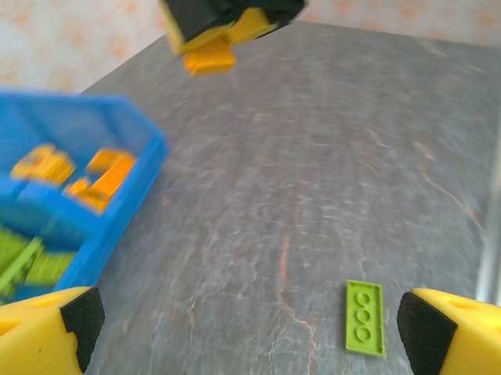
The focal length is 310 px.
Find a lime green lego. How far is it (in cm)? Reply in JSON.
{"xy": [364, 296], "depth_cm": 29.7}
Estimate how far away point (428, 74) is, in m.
0.527
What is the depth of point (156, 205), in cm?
40.9
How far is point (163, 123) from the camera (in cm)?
51.9
